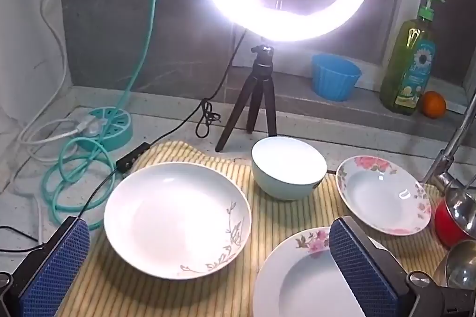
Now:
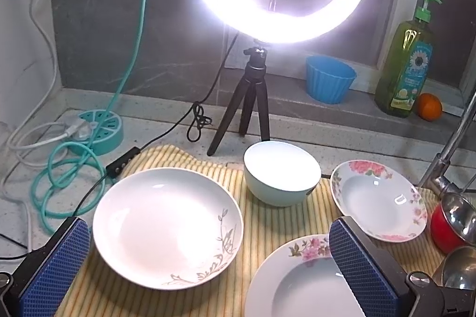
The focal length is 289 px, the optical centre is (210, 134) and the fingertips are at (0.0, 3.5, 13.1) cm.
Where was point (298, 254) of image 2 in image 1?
[304, 246]
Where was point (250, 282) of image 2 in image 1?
[258, 273]
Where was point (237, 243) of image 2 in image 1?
[245, 235]
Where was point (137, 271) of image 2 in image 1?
[147, 262]
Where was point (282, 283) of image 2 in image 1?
[289, 275]
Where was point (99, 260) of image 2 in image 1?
[109, 251]
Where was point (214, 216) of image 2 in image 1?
[223, 208]
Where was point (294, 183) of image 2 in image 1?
[300, 177]
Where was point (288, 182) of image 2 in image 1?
[295, 176]
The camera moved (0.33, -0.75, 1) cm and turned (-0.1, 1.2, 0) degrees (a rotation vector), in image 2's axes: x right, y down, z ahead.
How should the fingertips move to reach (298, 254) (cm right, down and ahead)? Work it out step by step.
Match in image 1: (304, 246)
Lens distortion: too large to triangulate
Depth ≈ 29.2 cm
Right of the camera ≈ 9.8 cm
Down from the camera ≈ 13.4 cm
From the fingertips = (right, down, depth) - fingertips = (9.8, 13.4, 29.2) - (0.0, 3.5, 13.1) = (9.8, 9.9, 16.1) cm
Would the fingertips close on that exact spot? no
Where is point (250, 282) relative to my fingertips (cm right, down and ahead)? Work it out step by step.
Match in image 1: (258, 273)
Lens distortion: too large to triangulate
Depth ≈ 26.1 cm
Right of the camera ≈ 4.0 cm
Down from the camera ≈ 14.9 cm
From the fingertips = (right, down, depth) - fingertips = (4.0, 14.9, 26.1) - (0.0, 3.5, 13.1) = (4.0, 11.4, 13.0) cm
Would the fingertips close on that exact spot? no
